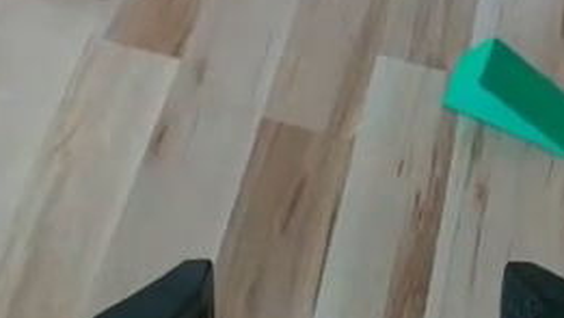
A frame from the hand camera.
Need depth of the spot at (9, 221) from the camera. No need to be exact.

The spot at (9, 221) sits about 11 inches away.

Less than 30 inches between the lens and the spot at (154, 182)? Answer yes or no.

Yes

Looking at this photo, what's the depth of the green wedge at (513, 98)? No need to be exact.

Approximately 12 inches.

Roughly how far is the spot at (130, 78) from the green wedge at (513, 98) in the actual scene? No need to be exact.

I get 7 inches.

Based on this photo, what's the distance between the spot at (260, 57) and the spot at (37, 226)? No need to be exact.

Close to 5 inches.

